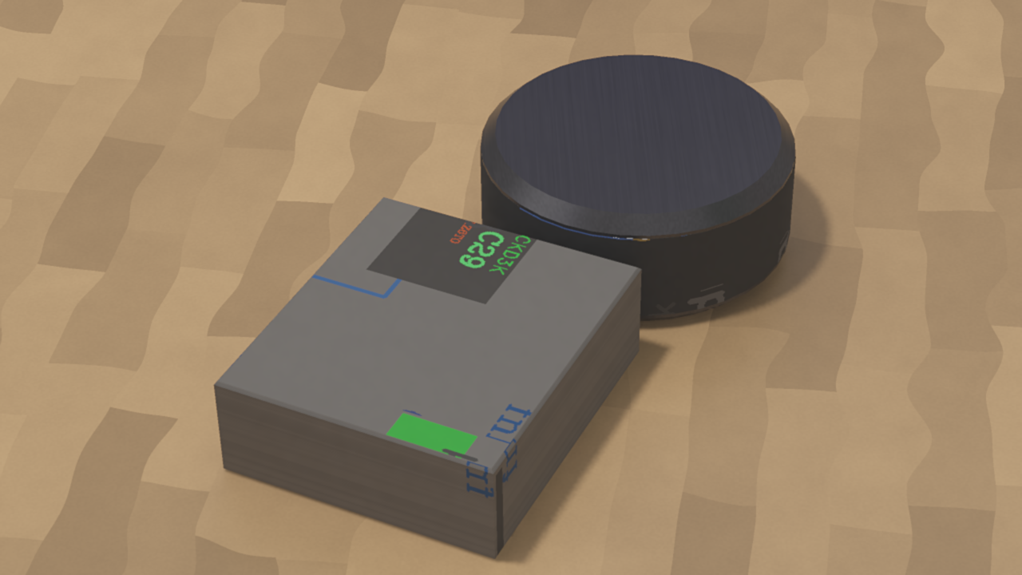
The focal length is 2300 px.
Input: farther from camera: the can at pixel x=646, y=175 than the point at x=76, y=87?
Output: Nope.
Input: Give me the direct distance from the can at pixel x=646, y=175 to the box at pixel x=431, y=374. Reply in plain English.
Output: About 91 millimetres, straight-line.
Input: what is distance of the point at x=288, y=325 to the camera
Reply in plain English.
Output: Maybe 564 millimetres.
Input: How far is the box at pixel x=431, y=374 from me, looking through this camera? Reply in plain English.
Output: Approximately 549 millimetres.
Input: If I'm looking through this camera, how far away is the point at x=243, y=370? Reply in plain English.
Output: About 551 millimetres.
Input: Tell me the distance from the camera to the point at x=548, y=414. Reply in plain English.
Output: Roughly 546 millimetres from the viewpoint.
